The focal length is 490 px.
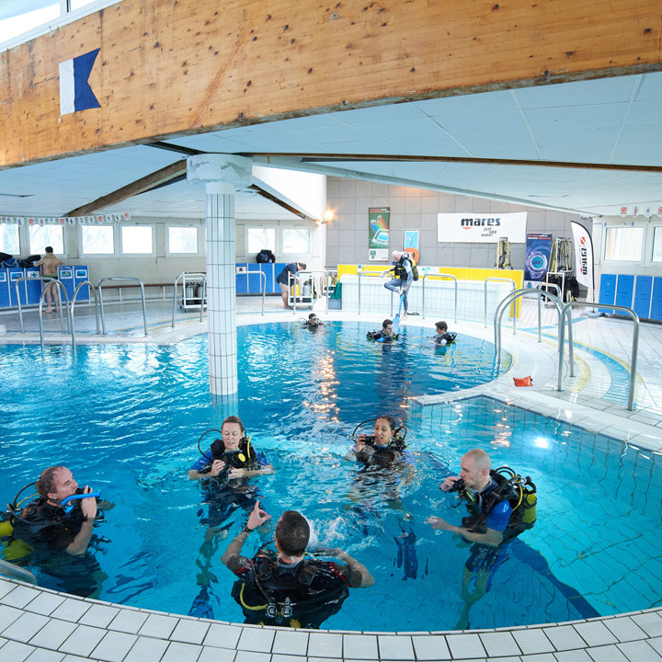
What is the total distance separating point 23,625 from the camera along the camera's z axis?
2472 mm

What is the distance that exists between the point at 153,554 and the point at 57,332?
9.54 metres

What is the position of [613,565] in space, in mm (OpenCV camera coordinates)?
(2104, 1748, 3737)

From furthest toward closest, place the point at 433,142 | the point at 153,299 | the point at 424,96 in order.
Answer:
the point at 153,299
the point at 433,142
the point at 424,96

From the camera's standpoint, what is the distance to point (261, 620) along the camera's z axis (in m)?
2.81

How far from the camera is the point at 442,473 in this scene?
5076mm

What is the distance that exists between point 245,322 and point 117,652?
443 inches

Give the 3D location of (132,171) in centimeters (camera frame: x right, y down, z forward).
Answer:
(-327, -263, 786)

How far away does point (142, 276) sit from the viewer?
62.5ft

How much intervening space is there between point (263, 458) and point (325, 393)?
2926 mm

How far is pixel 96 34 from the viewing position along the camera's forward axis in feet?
16.8

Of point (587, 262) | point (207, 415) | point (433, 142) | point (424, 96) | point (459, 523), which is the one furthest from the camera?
point (587, 262)

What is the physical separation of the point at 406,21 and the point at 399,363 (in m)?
6.57

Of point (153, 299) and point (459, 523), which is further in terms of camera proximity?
point (153, 299)

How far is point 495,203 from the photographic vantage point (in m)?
19.6

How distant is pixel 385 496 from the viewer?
182 inches

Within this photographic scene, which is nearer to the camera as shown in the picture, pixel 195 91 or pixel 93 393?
pixel 195 91

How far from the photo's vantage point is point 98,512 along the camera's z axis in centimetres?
410

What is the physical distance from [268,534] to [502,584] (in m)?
1.83

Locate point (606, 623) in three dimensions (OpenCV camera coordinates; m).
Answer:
(1.42, 1.51, 2.59)

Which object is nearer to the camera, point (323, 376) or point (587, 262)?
point (323, 376)

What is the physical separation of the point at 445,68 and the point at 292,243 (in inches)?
723

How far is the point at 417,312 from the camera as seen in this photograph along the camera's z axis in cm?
1448
